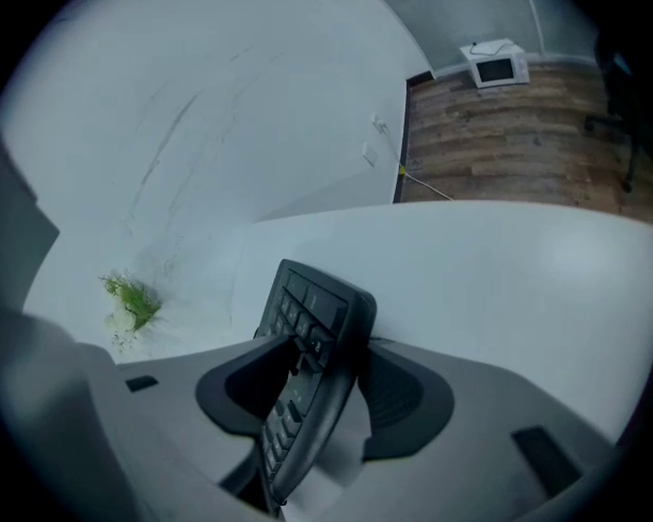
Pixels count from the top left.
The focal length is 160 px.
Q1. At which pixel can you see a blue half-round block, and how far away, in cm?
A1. no blue half-round block in this image

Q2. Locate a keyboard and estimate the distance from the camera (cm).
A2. (312, 331), 10.3 centimetres

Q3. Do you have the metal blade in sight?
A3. no

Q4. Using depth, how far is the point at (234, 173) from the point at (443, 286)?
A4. roughly 52.3 centimetres

